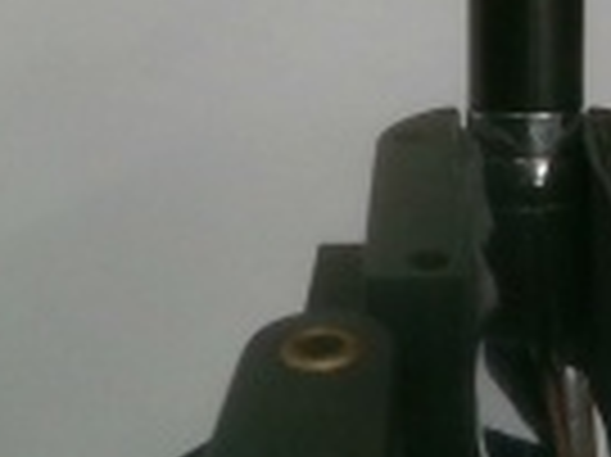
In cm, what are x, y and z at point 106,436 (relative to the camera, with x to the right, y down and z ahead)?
(-3.7, 3.9, 19.8)

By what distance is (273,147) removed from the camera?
0.244 metres

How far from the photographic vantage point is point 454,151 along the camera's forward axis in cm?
8.3

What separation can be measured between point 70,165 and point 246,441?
0.581 ft

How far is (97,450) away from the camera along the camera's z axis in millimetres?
196

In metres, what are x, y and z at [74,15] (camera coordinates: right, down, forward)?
(-0.059, -0.056, 0.259)

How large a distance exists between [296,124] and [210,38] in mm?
36

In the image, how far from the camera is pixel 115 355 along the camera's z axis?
0.207 m

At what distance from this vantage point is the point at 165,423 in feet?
0.658

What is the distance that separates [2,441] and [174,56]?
10.6cm

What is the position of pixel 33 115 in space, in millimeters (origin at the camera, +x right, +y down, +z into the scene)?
(-63, -27, 238)

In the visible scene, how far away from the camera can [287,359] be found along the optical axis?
71 mm

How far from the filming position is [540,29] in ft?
0.261

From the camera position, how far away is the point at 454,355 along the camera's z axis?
0.073 m

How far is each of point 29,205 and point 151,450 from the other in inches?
2.47

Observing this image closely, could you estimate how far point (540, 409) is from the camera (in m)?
0.088
